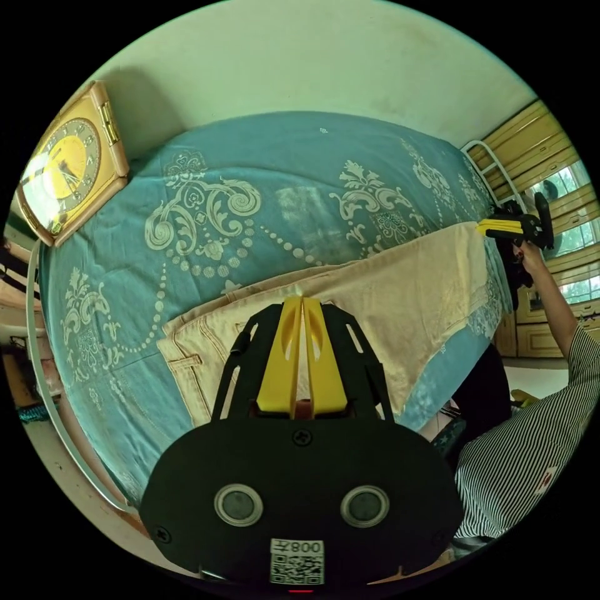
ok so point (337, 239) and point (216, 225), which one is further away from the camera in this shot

point (337, 239)

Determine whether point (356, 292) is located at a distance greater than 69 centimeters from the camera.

no

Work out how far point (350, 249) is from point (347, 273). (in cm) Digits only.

6.1

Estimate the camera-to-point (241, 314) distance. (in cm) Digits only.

27.2

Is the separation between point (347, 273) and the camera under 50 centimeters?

yes

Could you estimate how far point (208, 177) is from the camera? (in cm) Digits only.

29.3

